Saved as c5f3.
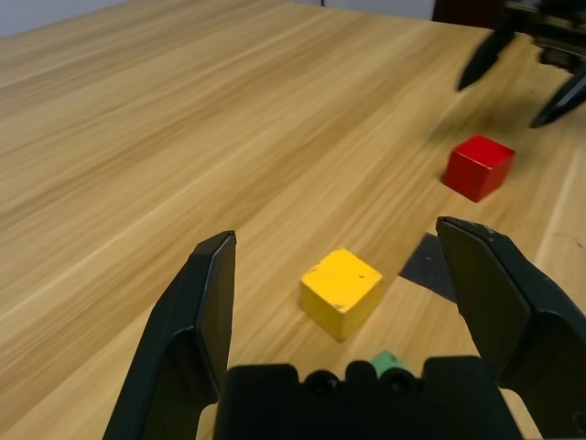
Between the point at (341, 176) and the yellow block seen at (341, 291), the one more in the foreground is the yellow block seen at (341, 291).
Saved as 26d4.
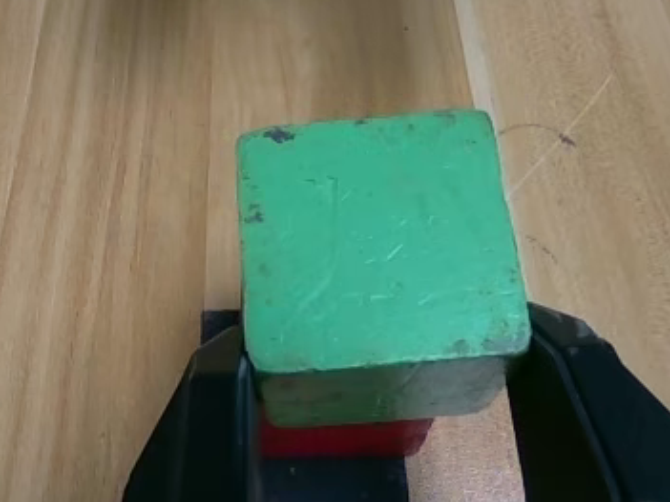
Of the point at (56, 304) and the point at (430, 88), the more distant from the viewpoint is the point at (430, 88).
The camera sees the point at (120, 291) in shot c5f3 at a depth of 27.8 cm.
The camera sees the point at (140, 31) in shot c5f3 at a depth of 68.0 cm.
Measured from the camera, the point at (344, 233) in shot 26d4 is 11.9 cm away.
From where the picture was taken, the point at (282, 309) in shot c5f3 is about 26.3 cm away.
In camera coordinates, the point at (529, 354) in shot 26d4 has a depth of 11.4 cm.
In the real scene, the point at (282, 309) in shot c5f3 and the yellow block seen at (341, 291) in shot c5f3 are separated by 5.6 cm, point to point.
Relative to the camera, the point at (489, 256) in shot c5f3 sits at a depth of 9.2 cm.
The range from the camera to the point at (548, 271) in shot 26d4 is 21.3 cm.
